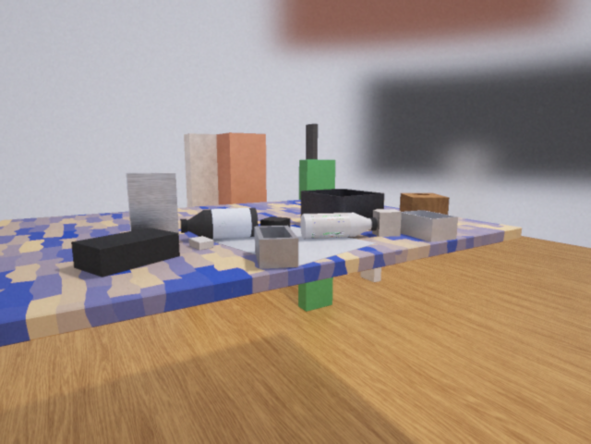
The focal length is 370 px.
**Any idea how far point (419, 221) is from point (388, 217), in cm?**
7 cm

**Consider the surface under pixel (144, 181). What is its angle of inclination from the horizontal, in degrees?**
90 degrees

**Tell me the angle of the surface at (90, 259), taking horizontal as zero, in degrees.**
90 degrees

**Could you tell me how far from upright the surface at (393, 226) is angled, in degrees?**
0 degrees

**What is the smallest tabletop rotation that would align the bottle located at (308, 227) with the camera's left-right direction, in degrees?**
12 degrees

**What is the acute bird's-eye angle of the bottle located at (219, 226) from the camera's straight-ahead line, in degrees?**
72 degrees

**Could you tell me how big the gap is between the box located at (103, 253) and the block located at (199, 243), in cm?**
5 cm

